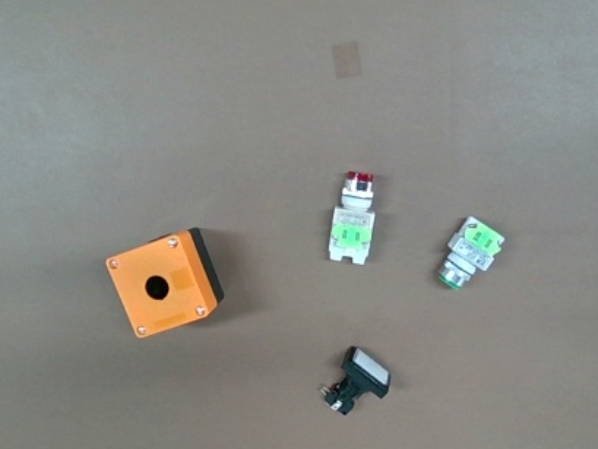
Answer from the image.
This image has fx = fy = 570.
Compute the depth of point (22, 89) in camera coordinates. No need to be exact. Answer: 22in
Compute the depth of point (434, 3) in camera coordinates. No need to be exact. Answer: 20in
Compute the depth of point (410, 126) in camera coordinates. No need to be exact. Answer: 20in
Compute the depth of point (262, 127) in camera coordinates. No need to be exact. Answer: 21in
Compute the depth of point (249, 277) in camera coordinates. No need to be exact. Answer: 22in
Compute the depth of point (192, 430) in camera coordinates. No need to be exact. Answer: 23in
